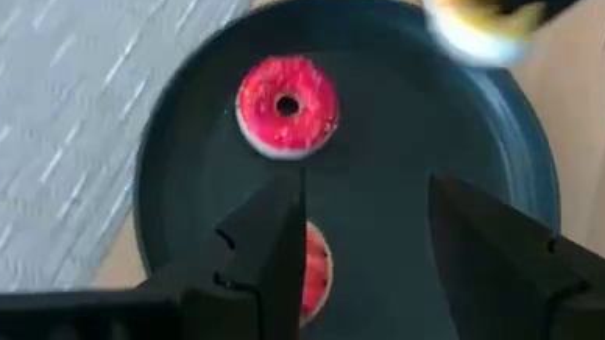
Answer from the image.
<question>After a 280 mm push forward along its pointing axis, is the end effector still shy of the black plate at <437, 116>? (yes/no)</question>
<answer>No</answer>
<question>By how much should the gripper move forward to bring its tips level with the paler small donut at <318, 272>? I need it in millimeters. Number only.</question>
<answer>96</answer>
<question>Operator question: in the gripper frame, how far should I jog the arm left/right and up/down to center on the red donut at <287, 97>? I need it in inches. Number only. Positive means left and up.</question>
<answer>1.3, -1.3</answer>
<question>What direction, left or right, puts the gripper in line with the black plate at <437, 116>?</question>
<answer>right</answer>
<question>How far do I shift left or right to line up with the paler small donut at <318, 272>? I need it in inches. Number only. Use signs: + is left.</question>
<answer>0.6</answer>
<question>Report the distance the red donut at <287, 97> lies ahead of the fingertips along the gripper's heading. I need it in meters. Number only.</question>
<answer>0.156</answer>
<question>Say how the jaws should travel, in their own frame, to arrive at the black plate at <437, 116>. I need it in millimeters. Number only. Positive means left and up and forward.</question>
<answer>-51, -50, 171</answer>
